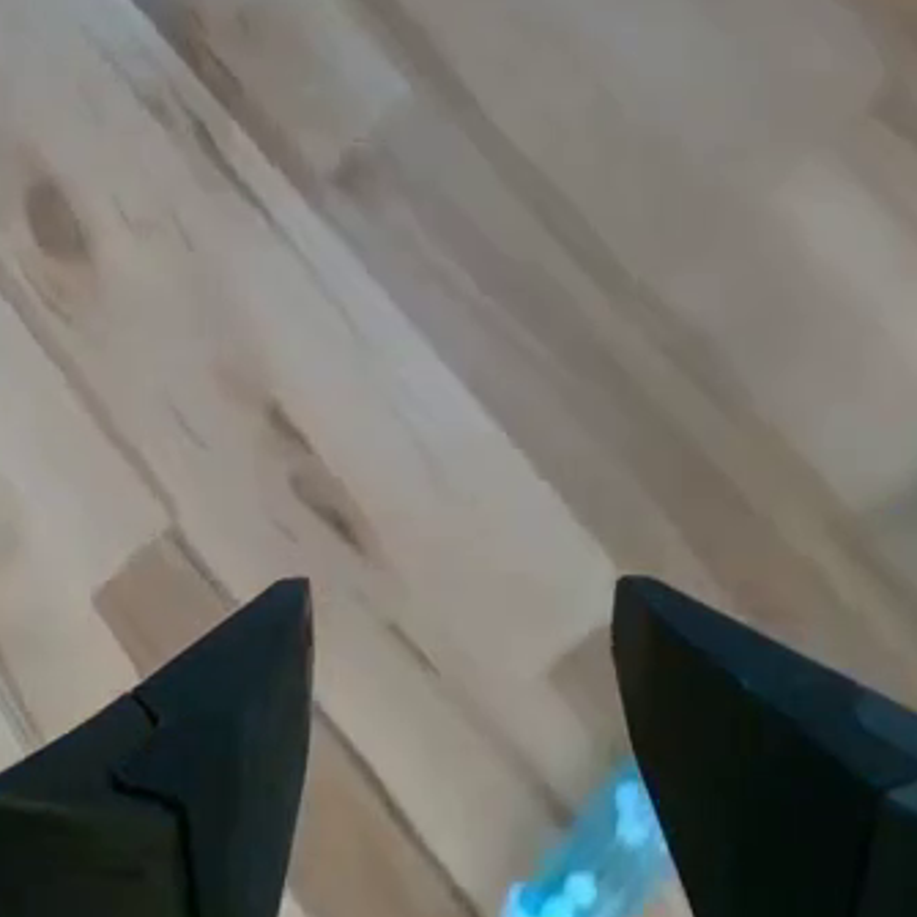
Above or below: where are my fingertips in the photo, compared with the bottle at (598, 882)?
above
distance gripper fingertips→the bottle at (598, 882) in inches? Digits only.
5.9
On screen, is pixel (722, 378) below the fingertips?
no
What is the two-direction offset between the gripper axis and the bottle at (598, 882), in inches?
1.6 to the right and 4.9 down
